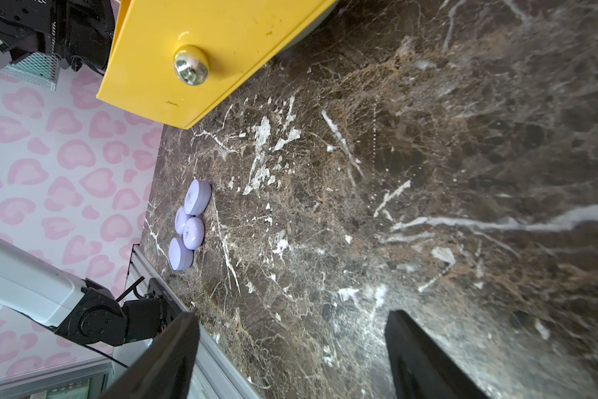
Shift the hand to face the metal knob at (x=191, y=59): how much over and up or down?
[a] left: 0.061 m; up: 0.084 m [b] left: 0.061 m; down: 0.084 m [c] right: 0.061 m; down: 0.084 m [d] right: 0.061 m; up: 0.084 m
a

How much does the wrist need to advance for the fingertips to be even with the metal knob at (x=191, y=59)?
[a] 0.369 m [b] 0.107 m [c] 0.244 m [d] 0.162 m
b

